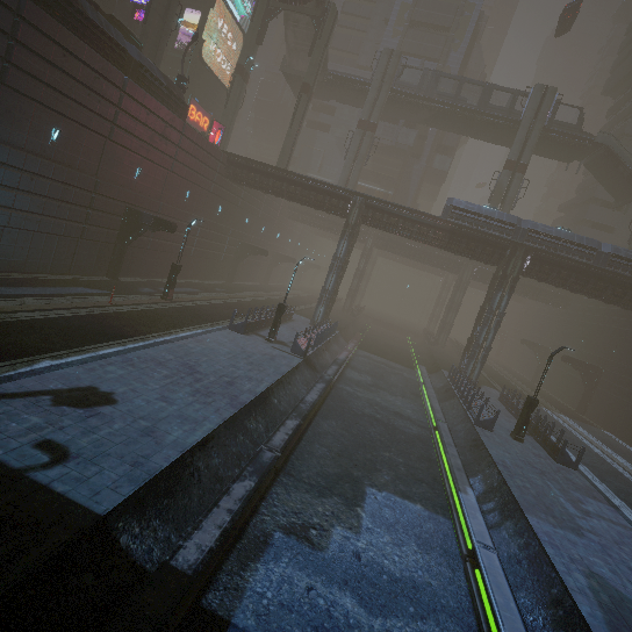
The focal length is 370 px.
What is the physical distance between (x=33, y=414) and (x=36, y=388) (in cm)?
132

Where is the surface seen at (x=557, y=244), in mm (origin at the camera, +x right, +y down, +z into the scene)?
(18510, -5533, 28013)

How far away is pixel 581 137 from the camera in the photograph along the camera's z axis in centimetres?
3792

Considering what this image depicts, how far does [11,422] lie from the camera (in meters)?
8.52

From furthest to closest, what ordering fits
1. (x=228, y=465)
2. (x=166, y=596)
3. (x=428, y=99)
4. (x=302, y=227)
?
(x=302, y=227) → (x=428, y=99) → (x=228, y=465) → (x=166, y=596)

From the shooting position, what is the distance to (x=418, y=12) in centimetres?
5101

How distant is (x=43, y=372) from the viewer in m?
11.0

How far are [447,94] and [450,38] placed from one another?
17.9 metres

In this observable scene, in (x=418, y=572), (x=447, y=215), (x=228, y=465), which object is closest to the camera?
(x=418, y=572)

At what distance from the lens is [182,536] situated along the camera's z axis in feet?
27.5

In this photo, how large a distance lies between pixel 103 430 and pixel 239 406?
15.0 feet

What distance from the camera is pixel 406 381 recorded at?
29.8 m

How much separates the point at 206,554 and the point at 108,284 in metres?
20.5

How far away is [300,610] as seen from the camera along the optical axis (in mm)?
7757

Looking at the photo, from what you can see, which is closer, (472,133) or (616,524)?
(616,524)

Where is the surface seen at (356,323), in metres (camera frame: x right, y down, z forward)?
(5.37, 0.90, 49.64)

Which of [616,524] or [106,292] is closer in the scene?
[616,524]

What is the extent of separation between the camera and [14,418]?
8.67m

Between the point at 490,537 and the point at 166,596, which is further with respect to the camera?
the point at 490,537

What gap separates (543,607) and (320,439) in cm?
822

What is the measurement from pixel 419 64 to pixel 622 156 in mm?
27365

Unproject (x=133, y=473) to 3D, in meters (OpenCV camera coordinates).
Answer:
(-3.95, 3.38, 8.27)

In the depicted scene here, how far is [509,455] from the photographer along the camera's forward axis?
17.5 m
